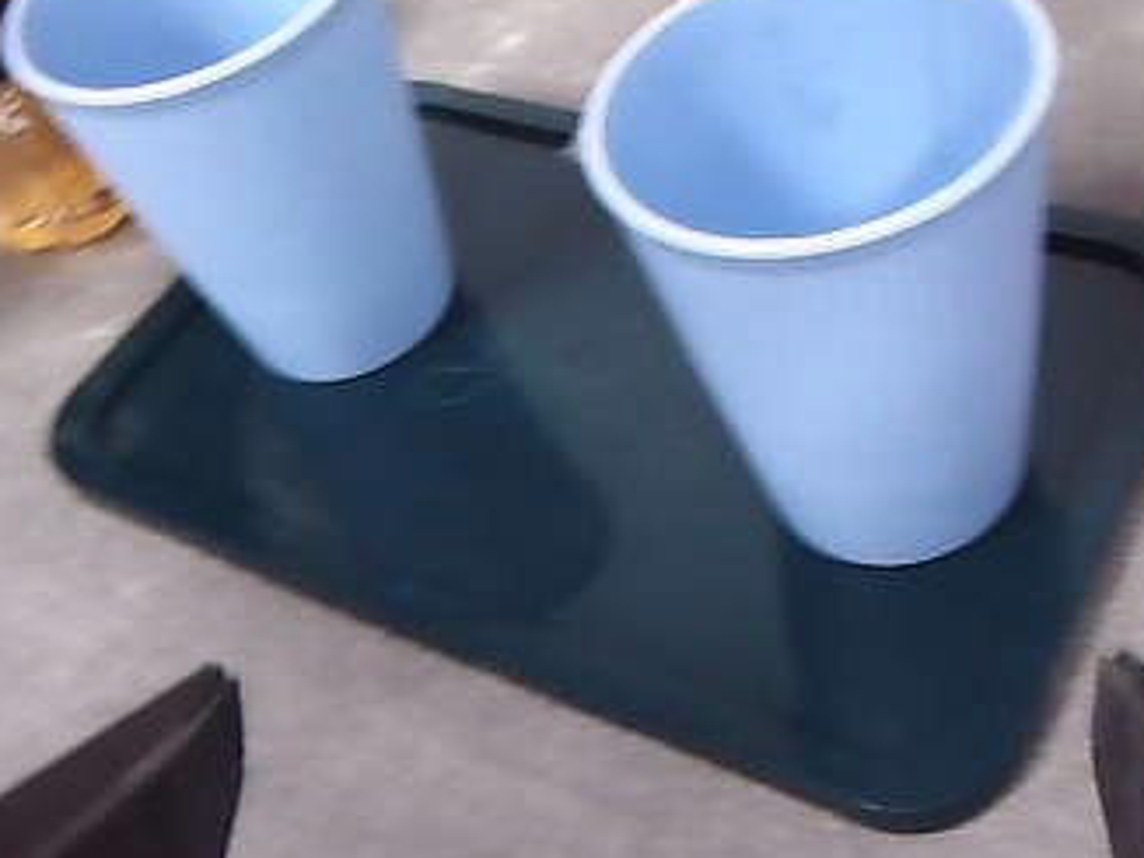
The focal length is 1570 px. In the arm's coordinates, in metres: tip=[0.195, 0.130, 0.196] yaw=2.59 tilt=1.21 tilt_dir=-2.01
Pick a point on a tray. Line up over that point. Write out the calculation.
Tray: pixel (572, 555)
Going straight down, the gripper lands: below the image
Gap right in the image ≈ -0.067 m
Gap up in the image ≈ 0.153 m
Image right, in the arm's axes = (cos(yaw), sin(yaw)) = (cos(2.59), sin(2.59)) = (-0.852, 0.524)
Image up, in the arm's axes = (-sin(yaw), cos(yaw)) = (-0.524, -0.852)
Move = gap right × image right + gap up × image up = -0.067 × (-0.852, 0.524) + 0.153 × (-0.524, -0.852) = (-0.023, -0.165) m
New position = tip + move = (0.195, 0.130) + (-0.023, -0.165) = (0.172, -0.035) m
Distance to move = √((-0.023)² + (-0.165)²) = 0.167 m
Lined up before moving (within 0.02 m)? 0.167 ≥ 0.02, so no
